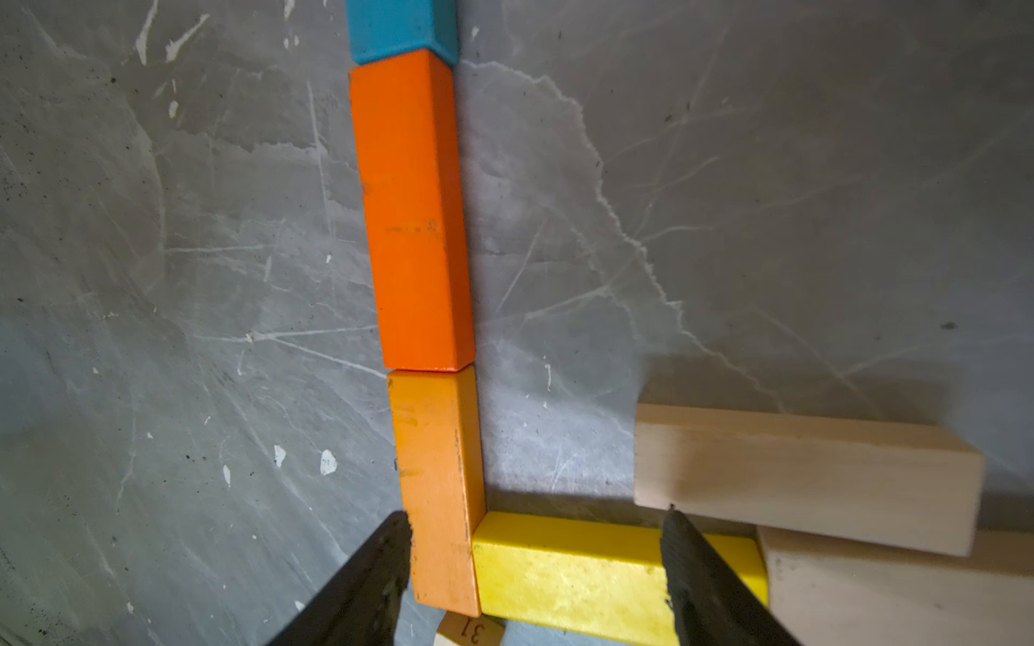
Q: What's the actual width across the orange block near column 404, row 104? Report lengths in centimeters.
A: ~3 cm
